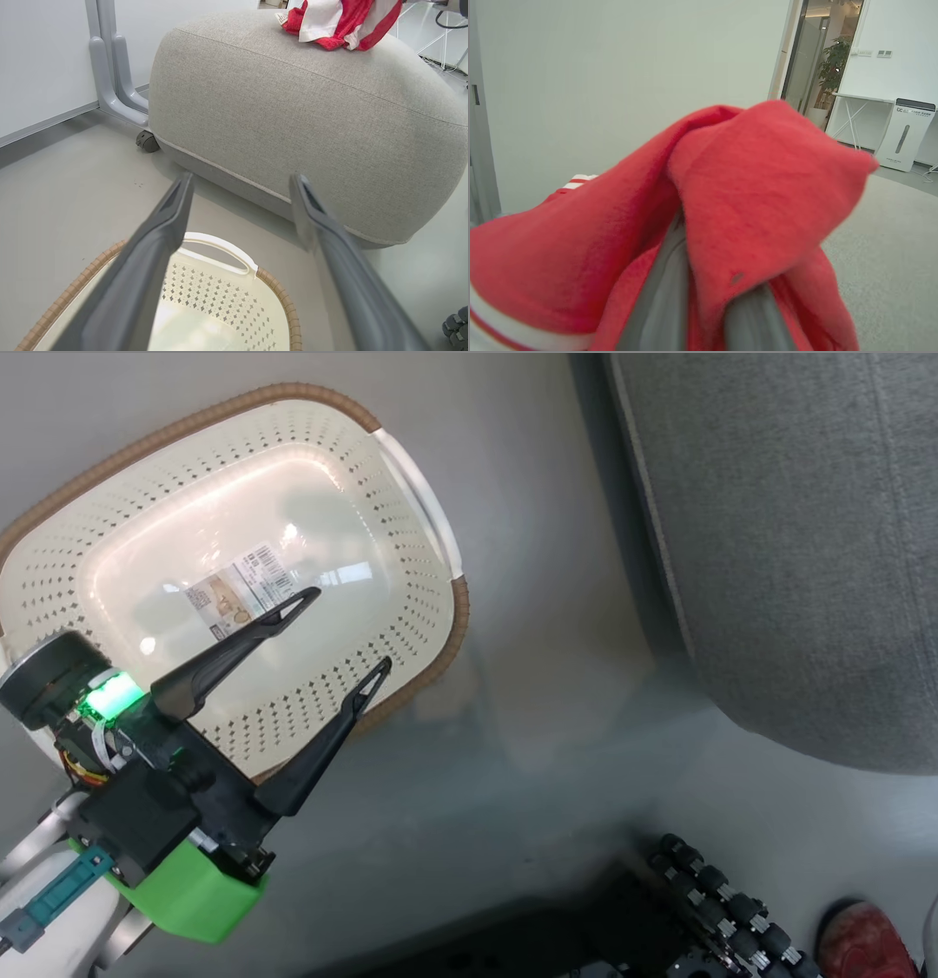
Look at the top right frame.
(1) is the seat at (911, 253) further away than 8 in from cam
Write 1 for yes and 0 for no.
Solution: 1
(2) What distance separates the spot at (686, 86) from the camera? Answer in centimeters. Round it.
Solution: 69 cm
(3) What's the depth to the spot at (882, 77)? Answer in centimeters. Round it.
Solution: 256 cm
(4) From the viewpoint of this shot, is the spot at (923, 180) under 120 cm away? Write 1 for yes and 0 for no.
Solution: 0
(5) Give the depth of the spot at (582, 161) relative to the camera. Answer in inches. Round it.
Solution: 22 in
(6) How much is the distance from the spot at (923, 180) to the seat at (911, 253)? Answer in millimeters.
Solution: 2515 mm
